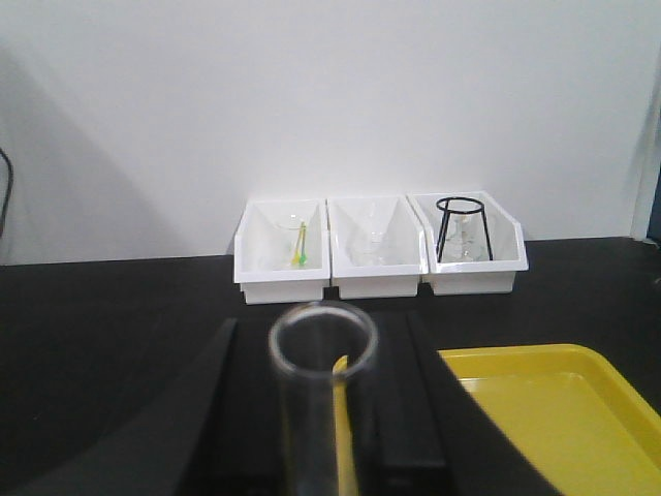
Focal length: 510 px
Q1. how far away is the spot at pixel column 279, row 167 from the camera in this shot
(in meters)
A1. About 0.968 meters

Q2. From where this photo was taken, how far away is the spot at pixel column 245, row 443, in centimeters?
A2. About 7.9 centimeters

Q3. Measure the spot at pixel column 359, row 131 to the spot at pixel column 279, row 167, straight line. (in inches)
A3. About 6.5 inches

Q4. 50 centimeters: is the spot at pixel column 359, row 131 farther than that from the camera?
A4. Yes

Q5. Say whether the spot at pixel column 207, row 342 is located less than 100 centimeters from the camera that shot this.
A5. Yes

